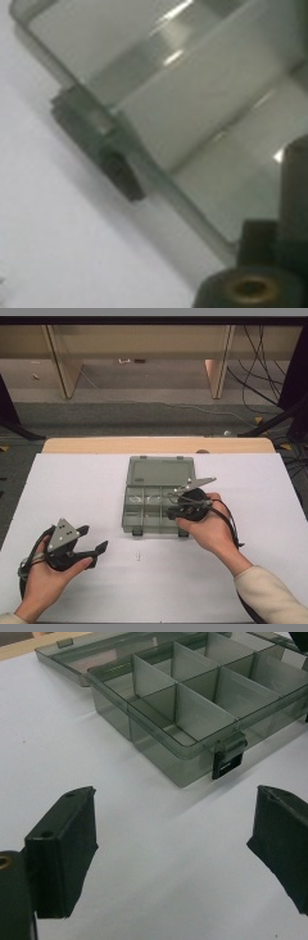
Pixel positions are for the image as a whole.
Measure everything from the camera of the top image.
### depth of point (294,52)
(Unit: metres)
roughly 0.193 metres

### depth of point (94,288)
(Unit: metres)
roughly 0.193 metres

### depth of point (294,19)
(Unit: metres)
roughly 0.181 metres

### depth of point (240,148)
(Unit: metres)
roughly 0.196 metres

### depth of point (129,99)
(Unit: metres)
roughly 0.163 metres

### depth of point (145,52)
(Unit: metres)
roughly 0.220 metres

